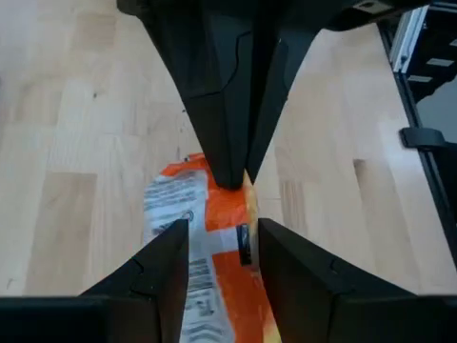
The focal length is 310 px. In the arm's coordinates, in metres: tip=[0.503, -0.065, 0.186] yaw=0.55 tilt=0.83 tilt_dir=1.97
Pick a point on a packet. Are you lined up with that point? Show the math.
Packet: at (199, 249)
Where the gripper would land if lowered vertically: (220, 228)
Error right in the image ≈ -0.008 m
Error up in the image ≈ -0.007 m
Image right, in the arm's axes = (cos(yaw), sin(yaw)) = (cos(0.55), sin(0.55)) = (0.853, 0.523)
Image up, in the arm's axes = (-sin(yaw), cos(yaw)) = (-0.523, 0.853)
Move = error right * image right + error up * image up = -0.008 * (0.853, 0.523) + (-0.007) * (-0.523, 0.853) = (-0.003, -0.010) m
New position = tip + move = (0.503, -0.065) + (-0.003, -0.010) = (0.500, -0.075) m
Length of the move = sqrt((-0.003)^2 + (-0.010)^2) = 0.010 m
Lined up (within 0.02 m)? 0.010 < 0.02, so yes
